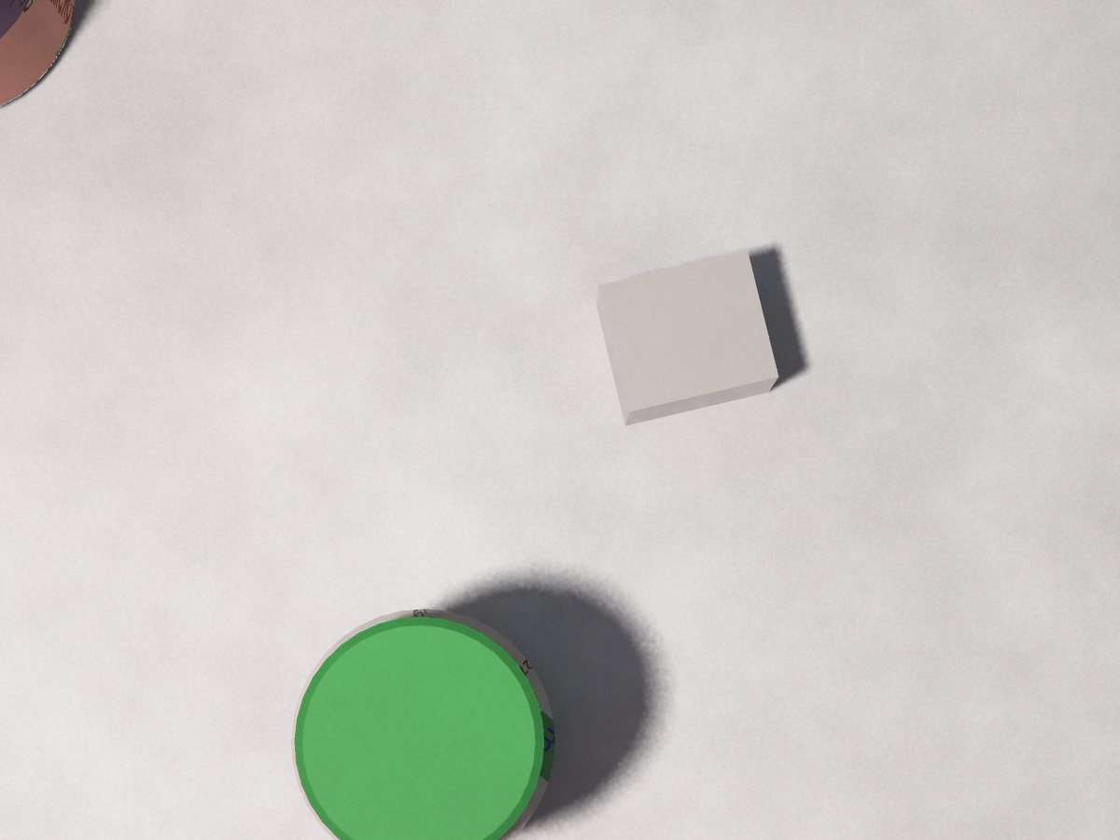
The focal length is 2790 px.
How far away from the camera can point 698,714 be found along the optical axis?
2.388ft

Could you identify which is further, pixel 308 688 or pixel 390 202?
pixel 390 202

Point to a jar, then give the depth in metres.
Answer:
(423, 732), 0.620 metres

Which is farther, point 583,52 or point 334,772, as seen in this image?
point 583,52

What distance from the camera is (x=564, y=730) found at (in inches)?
28.63

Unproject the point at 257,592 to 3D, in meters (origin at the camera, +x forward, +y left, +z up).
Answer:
(0.731, 0.079, -0.045)

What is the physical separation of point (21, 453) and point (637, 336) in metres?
0.17

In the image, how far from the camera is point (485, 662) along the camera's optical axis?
622 millimetres

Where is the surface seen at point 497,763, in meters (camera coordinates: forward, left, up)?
(0.619, 0.014, -0.076)

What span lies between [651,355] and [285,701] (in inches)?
5.23

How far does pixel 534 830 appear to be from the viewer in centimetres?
72.4

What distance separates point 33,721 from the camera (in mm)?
727

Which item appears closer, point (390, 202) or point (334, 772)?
point (334, 772)

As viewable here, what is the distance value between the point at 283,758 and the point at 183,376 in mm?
104

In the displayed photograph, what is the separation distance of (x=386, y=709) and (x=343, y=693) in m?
0.01

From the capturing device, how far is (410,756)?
2.032ft

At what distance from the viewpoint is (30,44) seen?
0.71 m

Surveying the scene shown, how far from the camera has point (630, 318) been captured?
70.4 cm
